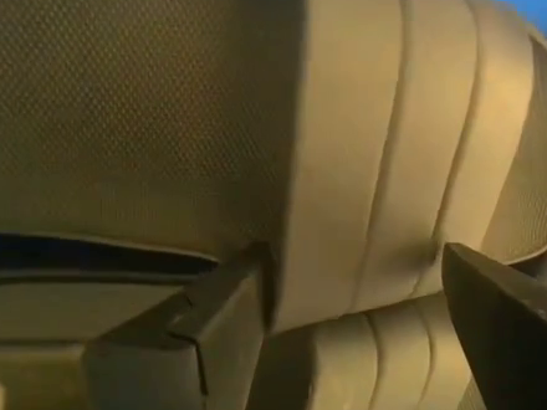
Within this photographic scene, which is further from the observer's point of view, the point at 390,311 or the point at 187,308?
the point at 390,311

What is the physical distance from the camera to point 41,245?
0.14 meters

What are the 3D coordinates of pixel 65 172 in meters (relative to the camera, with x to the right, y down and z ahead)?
(-0.051, -0.008, 0.105)

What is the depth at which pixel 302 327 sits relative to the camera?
4.69 inches

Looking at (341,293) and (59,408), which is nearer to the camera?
(59,408)

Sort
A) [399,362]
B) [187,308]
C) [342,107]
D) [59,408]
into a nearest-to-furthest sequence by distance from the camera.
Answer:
1. [59,408]
2. [187,308]
3. [342,107]
4. [399,362]

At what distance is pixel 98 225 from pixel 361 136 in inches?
2.87

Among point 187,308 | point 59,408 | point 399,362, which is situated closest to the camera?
point 59,408

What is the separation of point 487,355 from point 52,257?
12.5cm

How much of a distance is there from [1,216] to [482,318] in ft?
0.38

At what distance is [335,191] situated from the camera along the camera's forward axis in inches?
3.96

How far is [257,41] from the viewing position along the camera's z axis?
9.3 centimetres

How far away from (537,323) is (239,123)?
7.6 cm

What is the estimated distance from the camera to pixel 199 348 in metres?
0.07

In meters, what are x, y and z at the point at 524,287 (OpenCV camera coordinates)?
(0.047, 0.016, 0.071)

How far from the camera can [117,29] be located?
94 millimetres

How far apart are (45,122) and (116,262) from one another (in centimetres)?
5.0

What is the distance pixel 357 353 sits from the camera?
117mm

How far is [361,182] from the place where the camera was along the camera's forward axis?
101 mm

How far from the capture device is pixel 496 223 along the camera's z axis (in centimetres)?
12.9

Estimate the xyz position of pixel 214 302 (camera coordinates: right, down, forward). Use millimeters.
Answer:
(-11, 18, 75)

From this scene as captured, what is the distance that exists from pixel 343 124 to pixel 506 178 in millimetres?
67

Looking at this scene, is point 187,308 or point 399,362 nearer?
point 187,308
